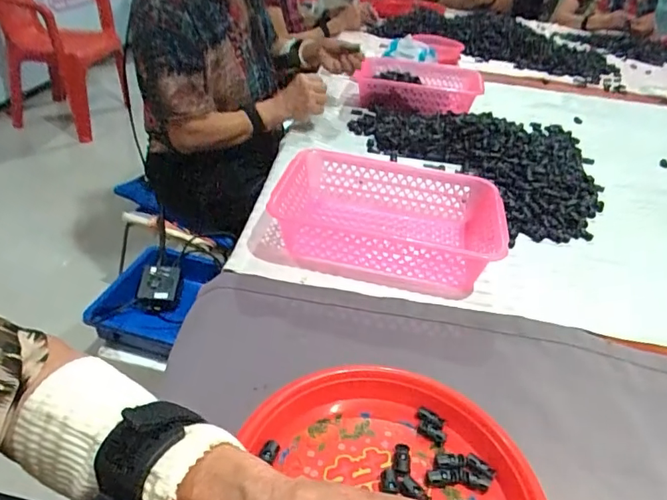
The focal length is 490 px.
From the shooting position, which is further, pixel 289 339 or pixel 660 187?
pixel 660 187

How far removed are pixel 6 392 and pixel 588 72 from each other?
6.757ft

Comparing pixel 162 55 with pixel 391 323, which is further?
pixel 162 55

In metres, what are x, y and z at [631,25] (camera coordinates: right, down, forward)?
(1.386, -1.045, 2.331)

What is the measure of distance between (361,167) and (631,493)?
0.543 metres

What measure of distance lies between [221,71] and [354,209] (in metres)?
0.447

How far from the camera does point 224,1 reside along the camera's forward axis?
95.6cm

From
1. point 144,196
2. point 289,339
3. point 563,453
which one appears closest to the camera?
point 563,453

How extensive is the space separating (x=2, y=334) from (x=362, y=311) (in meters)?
0.401

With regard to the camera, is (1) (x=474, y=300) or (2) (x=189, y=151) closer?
(1) (x=474, y=300)

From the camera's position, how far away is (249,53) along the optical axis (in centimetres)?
104.1

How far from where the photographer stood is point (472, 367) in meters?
0.542

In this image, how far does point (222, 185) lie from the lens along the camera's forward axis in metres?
0.996

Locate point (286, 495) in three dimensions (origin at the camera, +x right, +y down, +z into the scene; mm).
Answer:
(-17, 91, 182)

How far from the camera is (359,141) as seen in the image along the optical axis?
106.0 cm

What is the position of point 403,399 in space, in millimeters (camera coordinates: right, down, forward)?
(70, 149, 490)

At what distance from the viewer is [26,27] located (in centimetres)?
179.8

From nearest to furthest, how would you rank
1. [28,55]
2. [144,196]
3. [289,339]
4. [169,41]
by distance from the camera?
1. [289,339]
2. [169,41]
3. [144,196]
4. [28,55]

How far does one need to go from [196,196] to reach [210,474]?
934mm

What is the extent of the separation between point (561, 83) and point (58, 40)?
1770mm

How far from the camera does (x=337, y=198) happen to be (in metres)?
0.809

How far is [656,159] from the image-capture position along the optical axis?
1095 mm

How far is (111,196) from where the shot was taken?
1.934 m
